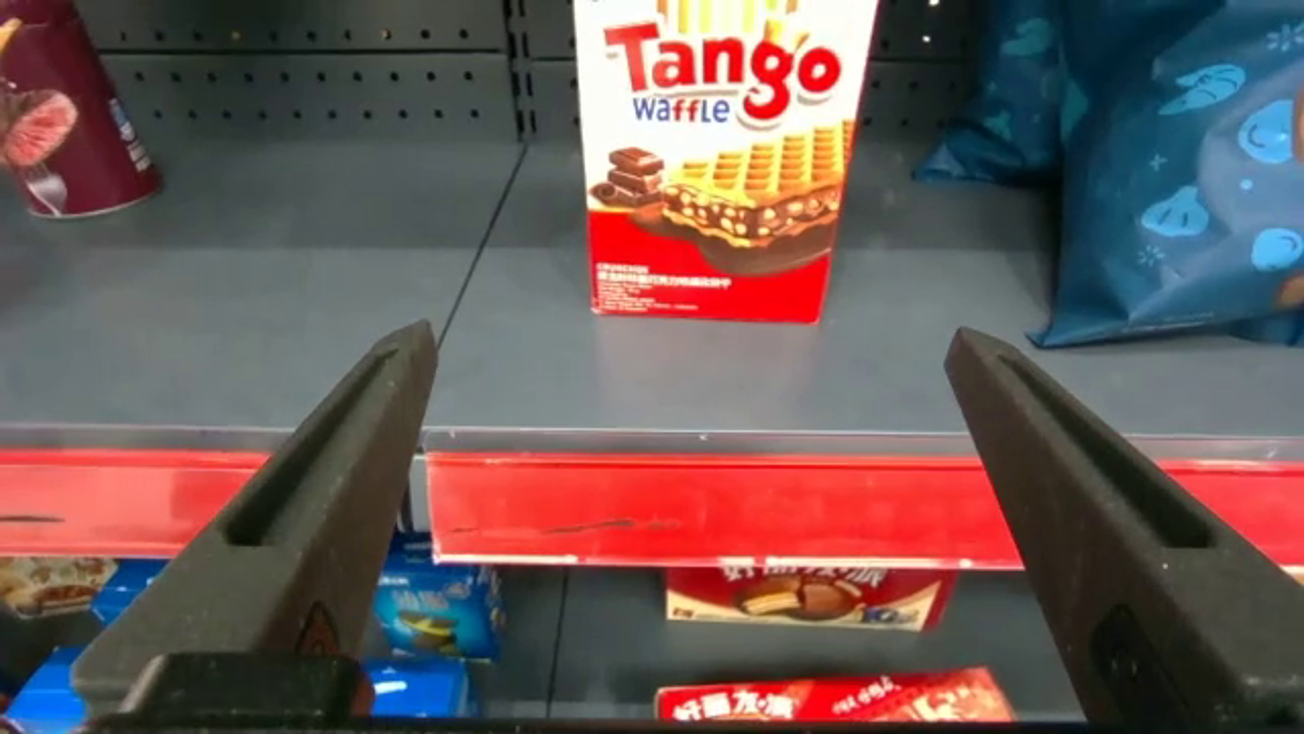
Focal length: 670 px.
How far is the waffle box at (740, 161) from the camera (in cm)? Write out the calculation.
True size ~ 9.7 cm
Edge pixels: (583, 161), (848, 161)
Size in pixels = 848 - 583 = 265 px
Distance from the camera = focal length * true size / size in pixels = 670 * 9.7 / 265 = 24.5 cm
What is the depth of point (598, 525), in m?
0.24
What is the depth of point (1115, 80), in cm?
28.3
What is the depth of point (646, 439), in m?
0.23
